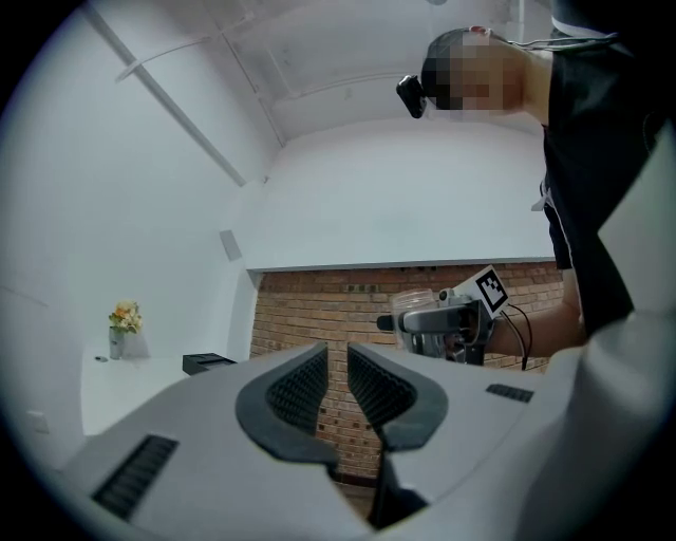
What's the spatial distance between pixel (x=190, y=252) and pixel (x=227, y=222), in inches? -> 13.3
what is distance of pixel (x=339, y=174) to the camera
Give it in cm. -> 113.3
